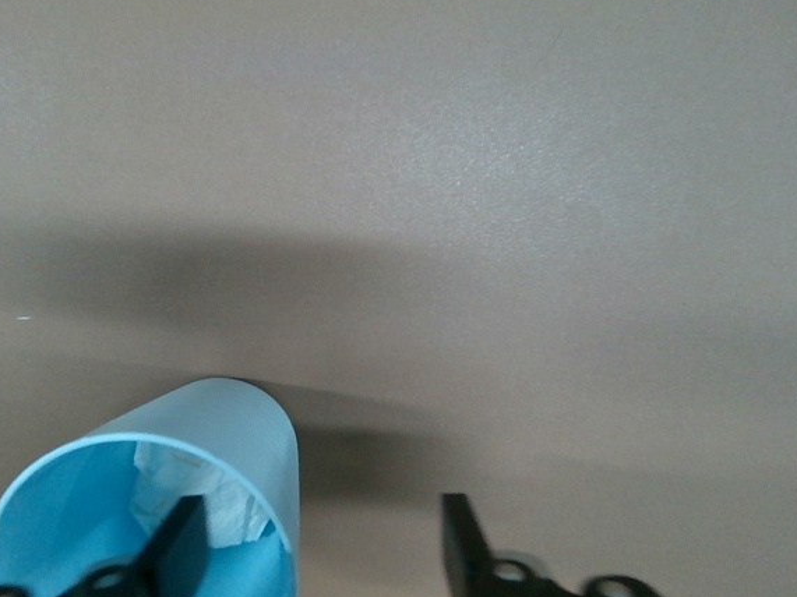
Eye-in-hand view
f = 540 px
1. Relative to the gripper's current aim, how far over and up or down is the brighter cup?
Left by 7.6 cm / down by 0.0 cm.
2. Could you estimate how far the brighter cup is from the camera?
15.7 cm.
